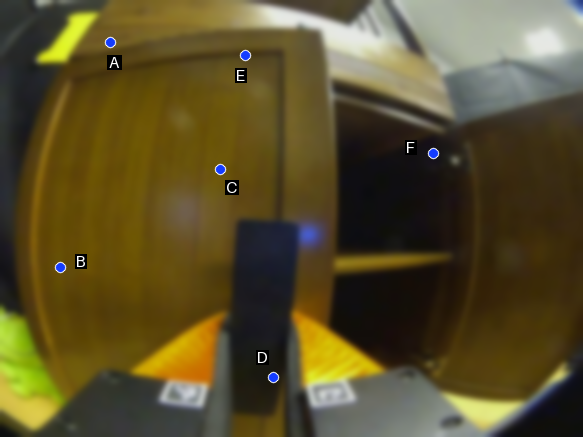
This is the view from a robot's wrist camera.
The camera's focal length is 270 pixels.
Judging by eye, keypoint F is 15.5 inches from the camera.
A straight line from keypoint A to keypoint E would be 7.1 inches long.
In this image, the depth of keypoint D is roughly 4.3 inches.
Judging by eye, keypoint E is 6.2 inches from the camera.
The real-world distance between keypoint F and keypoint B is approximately 20.9 inches.
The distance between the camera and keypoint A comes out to 6.7 inches.
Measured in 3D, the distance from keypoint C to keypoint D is 5.6 inches.
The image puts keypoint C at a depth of 6.2 inches.
